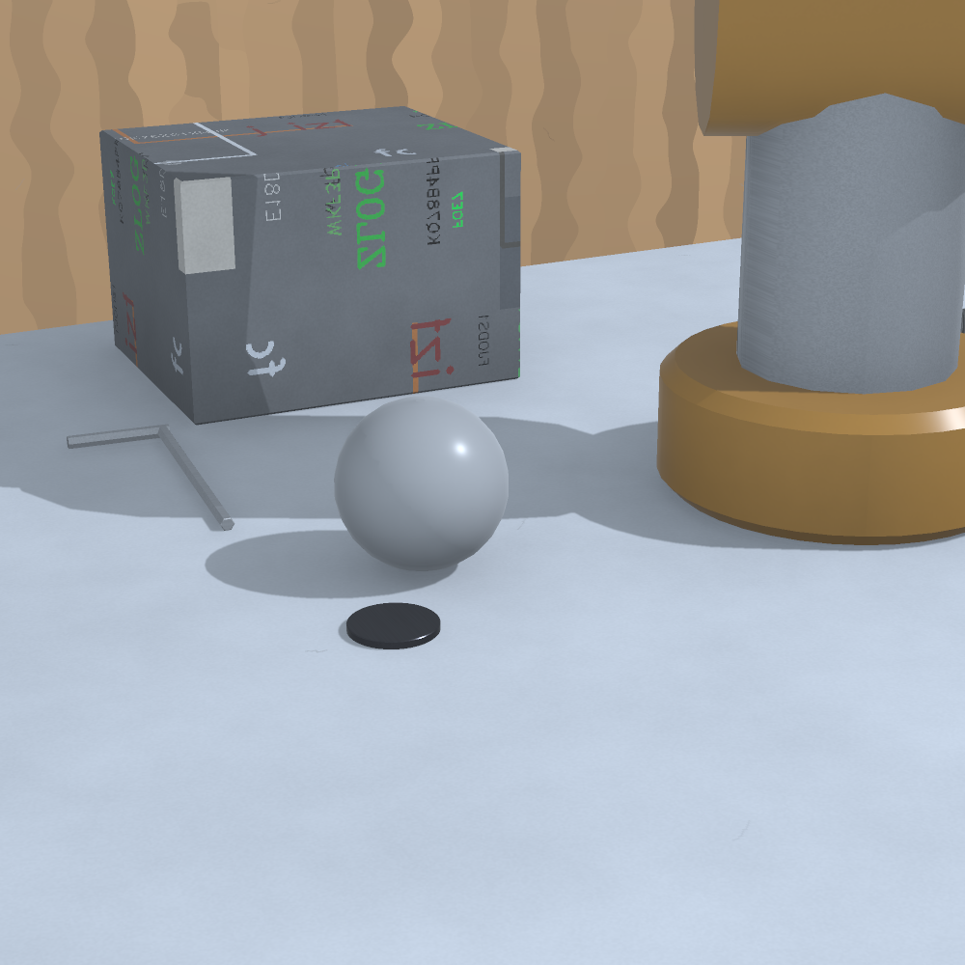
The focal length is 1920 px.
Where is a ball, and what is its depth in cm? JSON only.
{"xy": [421, 483], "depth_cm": 44.9}
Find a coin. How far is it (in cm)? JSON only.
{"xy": [393, 625], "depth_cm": 43.9}
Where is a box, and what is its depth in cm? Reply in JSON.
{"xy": [312, 259], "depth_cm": 57.6}
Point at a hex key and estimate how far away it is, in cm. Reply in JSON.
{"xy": [172, 448], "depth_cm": 55.0}
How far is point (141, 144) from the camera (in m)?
0.606
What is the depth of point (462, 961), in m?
0.320
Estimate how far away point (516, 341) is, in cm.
61.5
